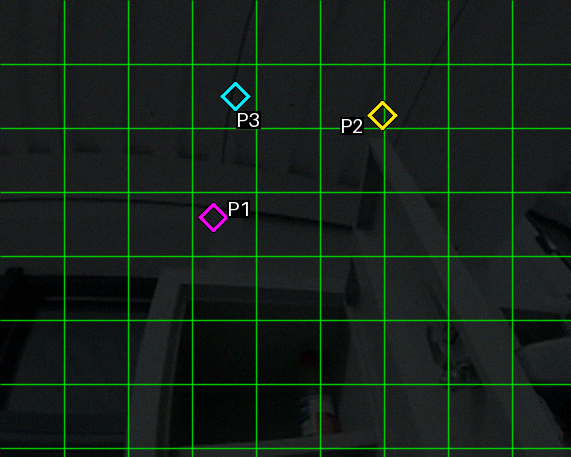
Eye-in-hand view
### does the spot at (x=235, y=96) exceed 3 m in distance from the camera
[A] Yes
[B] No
[B] No

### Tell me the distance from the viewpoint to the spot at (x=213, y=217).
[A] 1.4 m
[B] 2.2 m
[A] 1.4 m

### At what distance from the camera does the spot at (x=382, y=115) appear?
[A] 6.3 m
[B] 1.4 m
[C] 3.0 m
[B] 1.4 m

